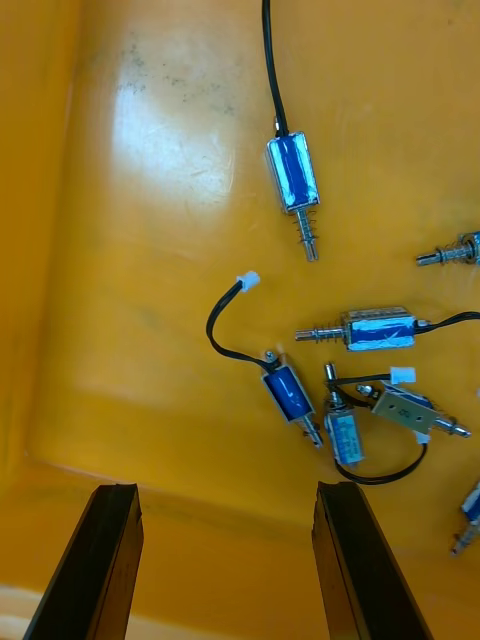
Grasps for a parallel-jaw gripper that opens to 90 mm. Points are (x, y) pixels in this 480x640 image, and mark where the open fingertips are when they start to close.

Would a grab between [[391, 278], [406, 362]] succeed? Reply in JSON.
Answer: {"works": true}

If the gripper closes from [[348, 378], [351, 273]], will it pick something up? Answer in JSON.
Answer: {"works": true}

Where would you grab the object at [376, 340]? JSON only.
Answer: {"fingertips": [[373, 364], [375, 285]]}

